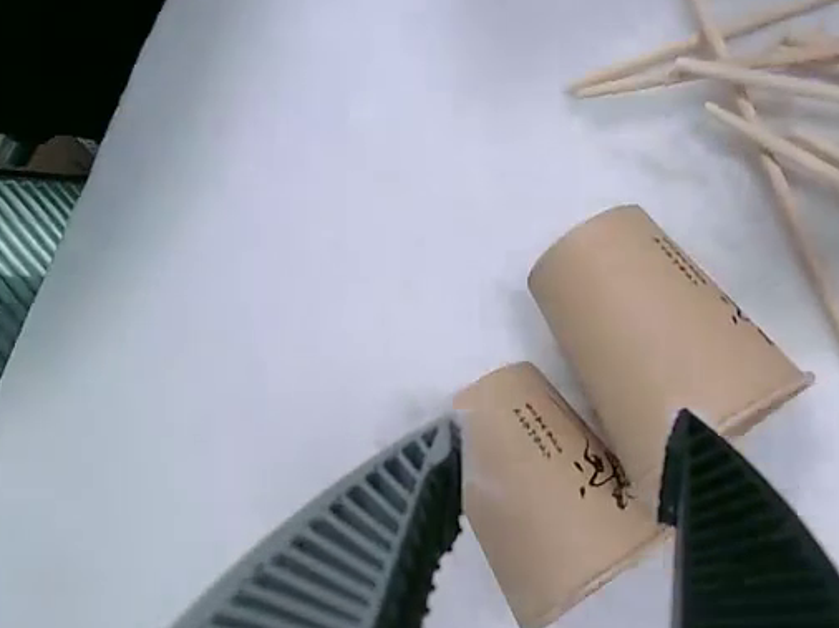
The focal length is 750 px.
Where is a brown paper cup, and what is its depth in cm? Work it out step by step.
Position in the image: (655, 340)
Endpoints: (584, 390), (716, 287)
Apparent size = √((716 − 584)² + (390 − 287)²) = 167 px
True size ≈ 5.3 cm
Distance from the camera = focal length × true size ÷ apparent size = 750 × 5.3 ÷ 167 = 23.8 cm
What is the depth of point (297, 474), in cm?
39.5
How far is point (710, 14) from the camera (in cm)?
28.5
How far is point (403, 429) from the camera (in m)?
0.362
